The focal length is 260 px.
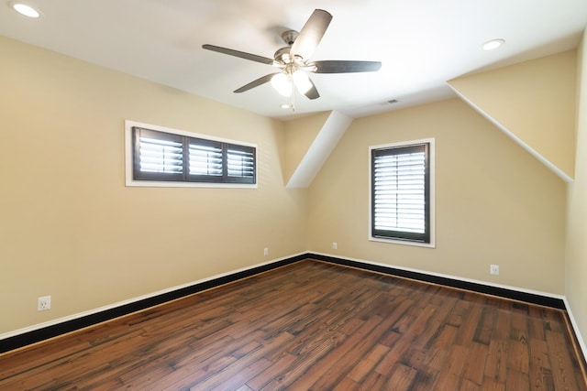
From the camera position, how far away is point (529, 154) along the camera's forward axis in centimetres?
308

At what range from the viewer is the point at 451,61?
8.48ft

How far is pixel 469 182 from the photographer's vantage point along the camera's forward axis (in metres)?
3.49

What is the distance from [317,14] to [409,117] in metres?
3.01

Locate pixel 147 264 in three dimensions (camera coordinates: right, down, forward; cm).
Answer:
(-173, 81, 304)

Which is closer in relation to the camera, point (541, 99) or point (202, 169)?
point (541, 99)

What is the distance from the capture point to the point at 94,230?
264 cm

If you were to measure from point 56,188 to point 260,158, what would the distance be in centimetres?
265

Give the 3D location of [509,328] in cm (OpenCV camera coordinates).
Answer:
(213, 131, 254)

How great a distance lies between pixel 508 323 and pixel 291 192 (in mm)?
3541

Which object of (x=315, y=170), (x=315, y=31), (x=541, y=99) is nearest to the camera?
(x=315, y=31)

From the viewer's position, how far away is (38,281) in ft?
7.65

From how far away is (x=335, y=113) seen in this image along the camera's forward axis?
4.21m

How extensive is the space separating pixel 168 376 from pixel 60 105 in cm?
262

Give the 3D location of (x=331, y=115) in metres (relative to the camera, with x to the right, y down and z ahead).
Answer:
(0.62, -1.30, 4.20)

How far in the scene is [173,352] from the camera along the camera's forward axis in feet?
7.25

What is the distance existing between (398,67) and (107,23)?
266cm

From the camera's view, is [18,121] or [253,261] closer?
[18,121]

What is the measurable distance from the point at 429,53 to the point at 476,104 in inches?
35.5

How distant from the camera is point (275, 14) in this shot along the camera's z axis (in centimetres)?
190

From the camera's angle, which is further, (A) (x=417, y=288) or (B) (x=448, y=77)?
(A) (x=417, y=288)

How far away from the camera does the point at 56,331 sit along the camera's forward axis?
241 cm

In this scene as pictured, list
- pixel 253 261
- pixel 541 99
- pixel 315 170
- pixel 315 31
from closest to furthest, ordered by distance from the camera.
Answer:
pixel 315 31 → pixel 541 99 → pixel 253 261 → pixel 315 170
